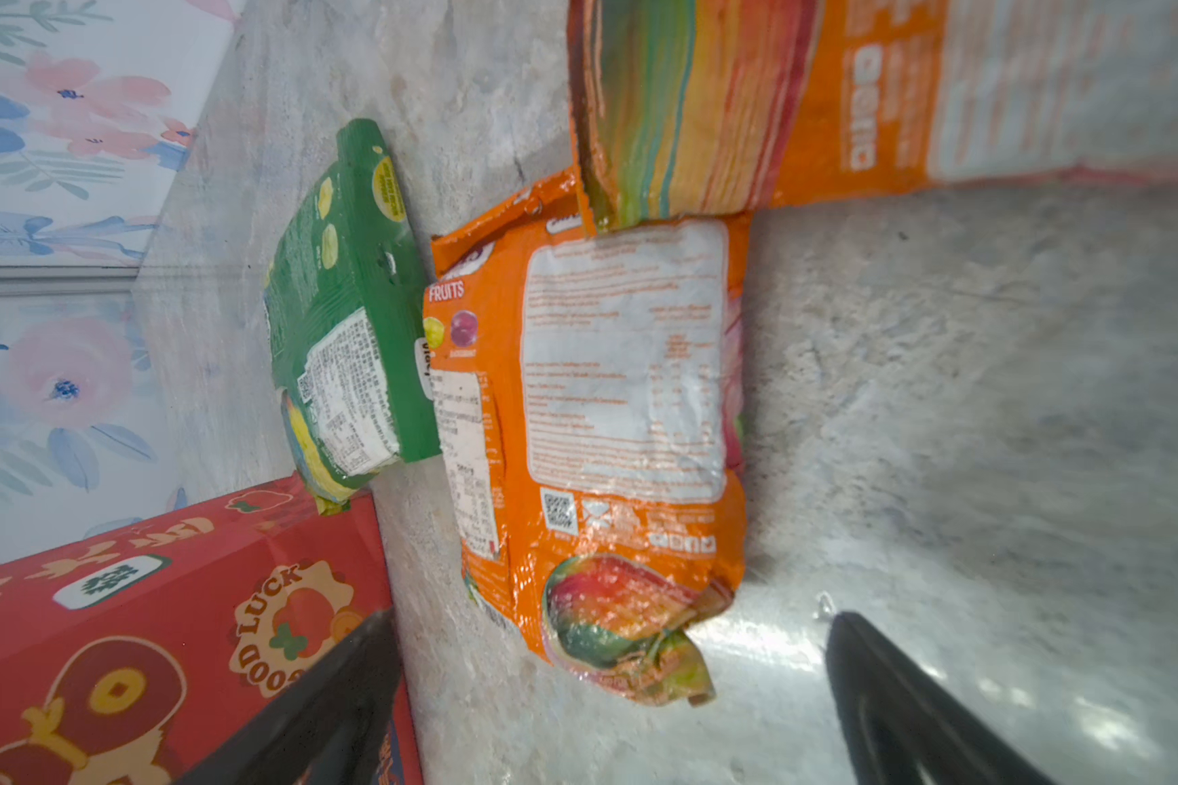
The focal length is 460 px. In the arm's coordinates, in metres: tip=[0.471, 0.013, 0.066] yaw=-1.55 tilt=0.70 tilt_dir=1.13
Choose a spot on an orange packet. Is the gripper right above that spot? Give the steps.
Orange packet: at (617, 394)
Spot straight below the gripper: (664, 583)
Error right in the image ≈ -0.013 m
Error up in the image ≈ 0.043 m
Image right, in the arm's axes = (cos(yaw), sin(yaw)) = (cos(-1.55), sin(-1.55)) = (0.021, -1.000)
Image up, in the arm's axes = (-sin(yaw), cos(yaw)) = (1.000, 0.021)
Move = error right · image right + error up · image up = -0.013 · (0.021, -1.000) + 0.043 · (1.000, 0.021) = (0.043, 0.014) m
New position = tip + move = (0.471, 0.013) + (0.043, 0.014) = (0.514, 0.027) m
Length of the move = √(0.043² + 0.014²) = 0.045 m
Lined up (within 0.02 m)? 0.045 ≥ 0.02, so no
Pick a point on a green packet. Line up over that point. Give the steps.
Green packet: at (343, 309)
Spot straight below the gripper: (664, 583)
Error right in the image ≈ -0.155 m
Error up in the image ≈ 0.060 m
Image right, in the arm's axes = (cos(yaw), sin(yaw)) = (cos(-1.55), sin(-1.55)) = (0.021, -1.000)
Image up, in the arm's axes = (-sin(yaw), cos(yaw)) = (1.000, 0.021)
Move = error right · image right + error up · image up = -0.155 · (0.021, -1.000) + 0.060 · (1.000, 0.021) = (0.057, 0.156) m
New position = tip + move = (0.471, 0.013) + (0.057, 0.156) = (0.528, 0.169) m
Length of the move = √(0.057² + 0.156²) = 0.166 m
Already lined up (within 0.02 m)? 0.166 ≥ 0.02, so no
